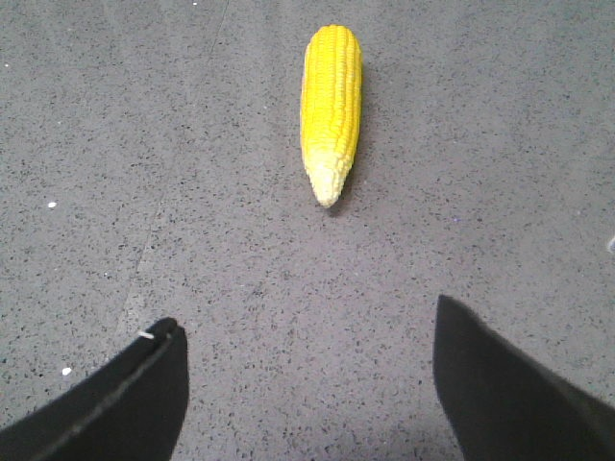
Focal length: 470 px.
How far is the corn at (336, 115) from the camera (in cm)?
35.8
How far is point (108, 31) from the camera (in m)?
0.489
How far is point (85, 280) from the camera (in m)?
0.314
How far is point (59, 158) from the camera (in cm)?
37.9
